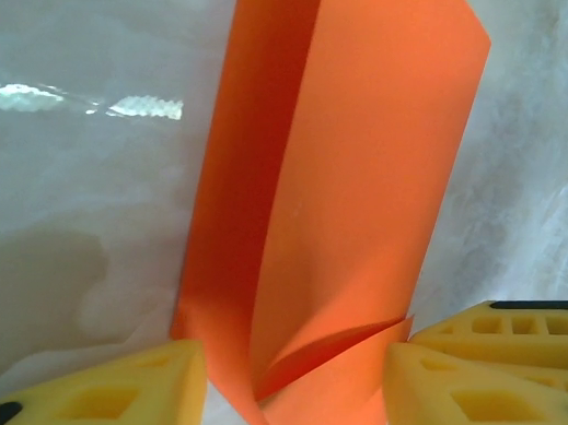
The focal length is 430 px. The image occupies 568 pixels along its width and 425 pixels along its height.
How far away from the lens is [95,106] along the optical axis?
73mm

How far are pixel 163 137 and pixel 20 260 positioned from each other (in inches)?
1.28

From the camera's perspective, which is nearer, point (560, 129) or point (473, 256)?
point (473, 256)

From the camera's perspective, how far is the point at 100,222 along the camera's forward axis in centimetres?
7.9

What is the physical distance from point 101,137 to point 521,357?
0.128 meters

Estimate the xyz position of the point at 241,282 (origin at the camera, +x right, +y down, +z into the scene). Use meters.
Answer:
(-0.008, 0.013, 0.082)

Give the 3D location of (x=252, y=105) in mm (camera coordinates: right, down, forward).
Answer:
(-6, -20, 80)

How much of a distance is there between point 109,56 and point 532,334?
137 mm

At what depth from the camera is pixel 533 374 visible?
113mm

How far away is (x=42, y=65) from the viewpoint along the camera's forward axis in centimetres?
6.6

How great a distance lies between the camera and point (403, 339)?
0.461 feet

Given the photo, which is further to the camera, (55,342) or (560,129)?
(560,129)

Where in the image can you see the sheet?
[332,179]

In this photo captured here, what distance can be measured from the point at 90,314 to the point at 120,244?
15 millimetres

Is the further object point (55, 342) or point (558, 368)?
point (558, 368)

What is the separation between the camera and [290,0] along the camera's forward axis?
7.5cm

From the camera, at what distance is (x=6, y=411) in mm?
63

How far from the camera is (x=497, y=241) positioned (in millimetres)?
208
